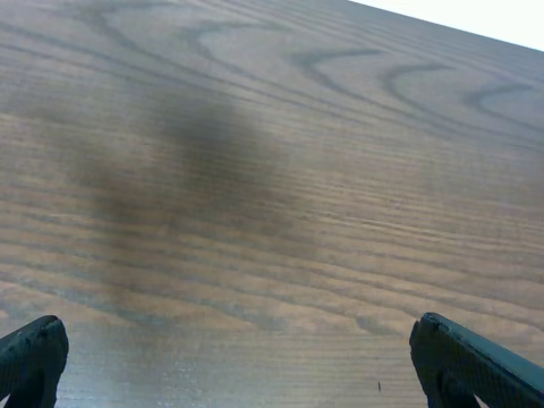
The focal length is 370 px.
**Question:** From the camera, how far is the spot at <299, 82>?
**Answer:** 13.8 in, roughly.

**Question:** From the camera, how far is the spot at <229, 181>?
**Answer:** 11.5 in, roughly.

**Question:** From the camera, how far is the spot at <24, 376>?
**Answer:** 2.9 in, roughly.

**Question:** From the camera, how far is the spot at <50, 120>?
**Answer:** 10.3 in, roughly.

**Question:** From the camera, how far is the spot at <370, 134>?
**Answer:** 14.1 in, roughly.

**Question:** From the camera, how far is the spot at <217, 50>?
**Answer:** 13.1 in, roughly.

